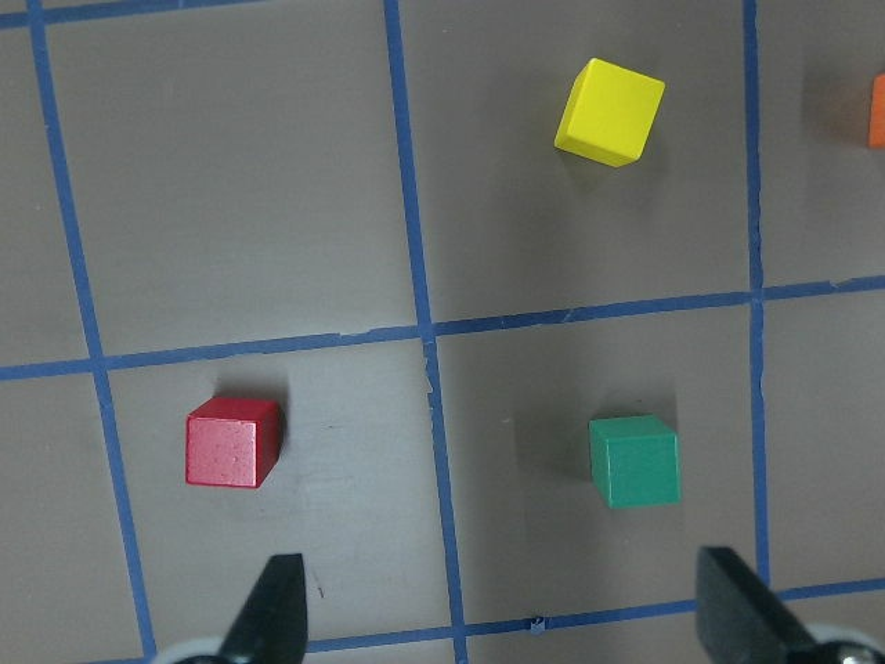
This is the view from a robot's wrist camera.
Which sideways move, left or right, gets the gripper away from the green block at [634, 450]?
=> left
With the wrist camera held in place, toward which side should the red block at [235, 435] be moved to centre it horizontally in the image?
=> right
